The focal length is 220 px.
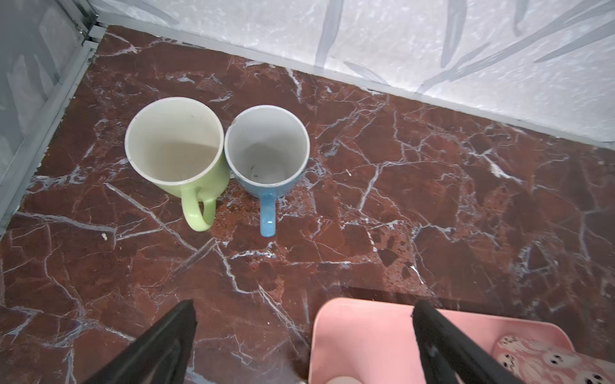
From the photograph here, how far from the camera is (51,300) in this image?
231mm

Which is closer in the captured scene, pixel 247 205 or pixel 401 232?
pixel 247 205

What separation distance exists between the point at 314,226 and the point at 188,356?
0.727 feet

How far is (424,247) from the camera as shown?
32.3cm

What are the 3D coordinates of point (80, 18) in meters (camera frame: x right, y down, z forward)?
(-0.351, -0.251, 0.334)

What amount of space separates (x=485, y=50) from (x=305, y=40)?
0.287 metres

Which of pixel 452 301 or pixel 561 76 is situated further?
pixel 561 76

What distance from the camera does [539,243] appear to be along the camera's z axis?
0.361m

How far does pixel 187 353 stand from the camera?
0.290 feet

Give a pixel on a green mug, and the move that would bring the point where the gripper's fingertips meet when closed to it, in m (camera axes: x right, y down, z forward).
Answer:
(175, 146), offset (-0.151, -0.098, 0.152)

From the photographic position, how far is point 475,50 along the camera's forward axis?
1.125 ft

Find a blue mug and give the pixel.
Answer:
(267, 146)

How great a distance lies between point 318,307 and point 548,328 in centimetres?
34.4

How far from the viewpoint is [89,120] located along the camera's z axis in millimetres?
287

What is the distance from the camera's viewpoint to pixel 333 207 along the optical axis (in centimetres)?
31.4

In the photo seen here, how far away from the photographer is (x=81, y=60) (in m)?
0.315

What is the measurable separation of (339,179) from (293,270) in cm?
14.1

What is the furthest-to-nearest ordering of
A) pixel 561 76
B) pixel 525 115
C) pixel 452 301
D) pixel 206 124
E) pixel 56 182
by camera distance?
pixel 525 115
pixel 561 76
pixel 452 301
pixel 56 182
pixel 206 124

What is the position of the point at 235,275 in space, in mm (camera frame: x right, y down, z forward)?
(-88, 99, 268)
